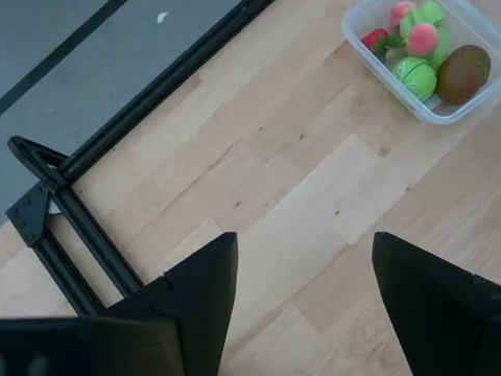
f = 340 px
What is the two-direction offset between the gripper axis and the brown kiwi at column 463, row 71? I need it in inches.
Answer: right 7.3 / up 2.1
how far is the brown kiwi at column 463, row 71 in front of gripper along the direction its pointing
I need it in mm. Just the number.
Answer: 278
